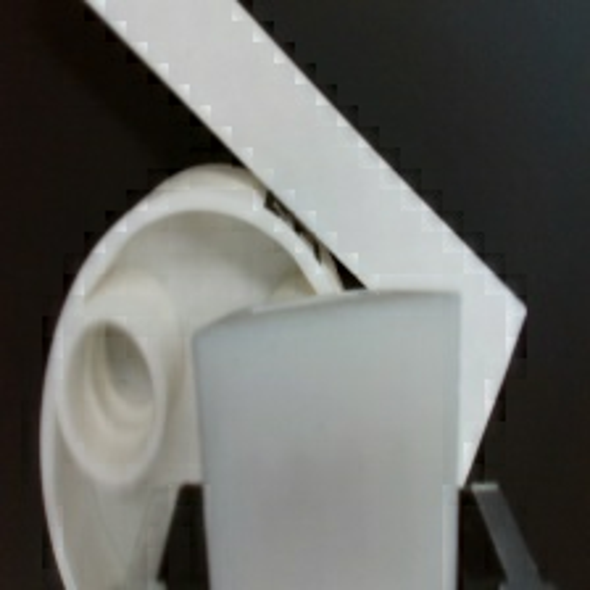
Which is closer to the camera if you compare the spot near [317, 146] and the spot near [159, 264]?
The nearer one is the spot near [317, 146].
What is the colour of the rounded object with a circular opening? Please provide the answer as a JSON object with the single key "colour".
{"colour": "white"}
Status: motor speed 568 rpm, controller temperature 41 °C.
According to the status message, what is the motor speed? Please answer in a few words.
568 rpm
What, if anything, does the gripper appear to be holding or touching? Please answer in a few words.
A pale, block-like object
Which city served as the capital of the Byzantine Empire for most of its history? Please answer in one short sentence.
Constantinople served as the capital of the Byzantine Empire for most of its history.
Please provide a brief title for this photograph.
Pale Objects Against a Dark Background
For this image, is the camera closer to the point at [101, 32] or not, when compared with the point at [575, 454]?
yes
